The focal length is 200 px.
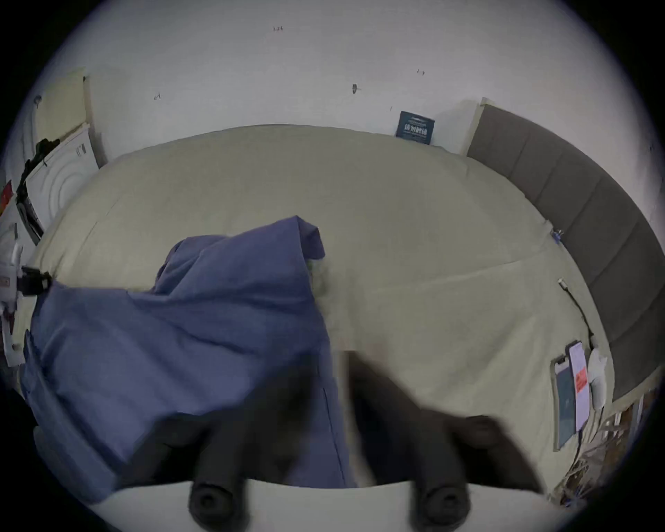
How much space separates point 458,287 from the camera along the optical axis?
0.634 ft

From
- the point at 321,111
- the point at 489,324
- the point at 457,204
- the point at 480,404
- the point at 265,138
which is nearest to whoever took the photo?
the point at 480,404

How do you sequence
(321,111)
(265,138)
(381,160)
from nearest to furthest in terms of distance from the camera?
1. (381,160)
2. (265,138)
3. (321,111)

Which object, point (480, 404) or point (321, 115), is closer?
point (480, 404)

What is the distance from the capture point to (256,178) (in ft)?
0.983

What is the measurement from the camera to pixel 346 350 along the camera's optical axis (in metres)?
0.143

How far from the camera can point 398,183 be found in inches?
13.14

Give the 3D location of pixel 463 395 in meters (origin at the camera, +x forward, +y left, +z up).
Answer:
(0.123, -0.115, -0.113)

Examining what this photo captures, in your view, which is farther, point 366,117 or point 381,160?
point 366,117

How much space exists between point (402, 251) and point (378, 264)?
0.040 m

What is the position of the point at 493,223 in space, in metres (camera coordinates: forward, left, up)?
(0.291, -0.310, 0.083)

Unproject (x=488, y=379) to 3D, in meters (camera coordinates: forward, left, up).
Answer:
(0.129, -0.151, -0.109)

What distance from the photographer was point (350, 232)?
22.9 cm

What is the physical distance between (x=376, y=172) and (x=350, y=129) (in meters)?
0.567

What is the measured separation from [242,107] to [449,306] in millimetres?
1002

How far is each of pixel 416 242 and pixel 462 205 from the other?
0.622 ft

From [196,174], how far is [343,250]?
13.86 inches

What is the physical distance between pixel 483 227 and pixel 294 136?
56.1 centimetres

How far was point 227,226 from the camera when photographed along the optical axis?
21.8 cm

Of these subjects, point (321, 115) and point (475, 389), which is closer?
point (475, 389)

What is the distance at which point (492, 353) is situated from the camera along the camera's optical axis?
14.6cm

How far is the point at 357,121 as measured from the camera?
710 millimetres

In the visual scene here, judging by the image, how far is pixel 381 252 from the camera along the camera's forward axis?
214 millimetres
